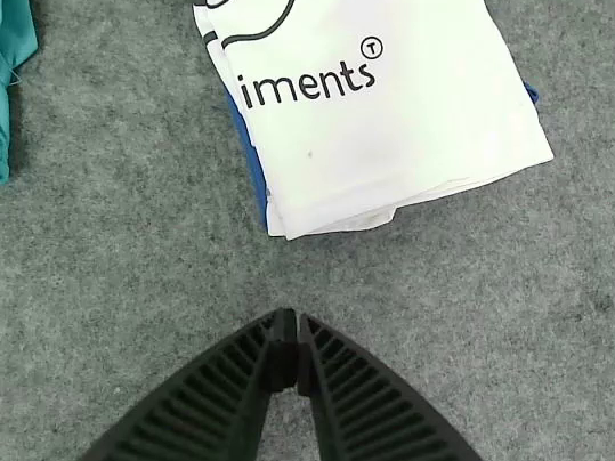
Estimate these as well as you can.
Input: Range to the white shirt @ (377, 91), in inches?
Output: Approximately 10.6 in.
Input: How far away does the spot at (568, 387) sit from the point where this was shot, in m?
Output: Approximately 0.301 m.
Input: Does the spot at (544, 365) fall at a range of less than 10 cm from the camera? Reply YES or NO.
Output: NO.
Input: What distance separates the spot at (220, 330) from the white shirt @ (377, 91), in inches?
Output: Approximately 5.9 in.
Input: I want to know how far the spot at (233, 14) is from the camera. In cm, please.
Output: Approximately 25.7 cm.
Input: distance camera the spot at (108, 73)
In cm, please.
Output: Approximately 27.5 cm.
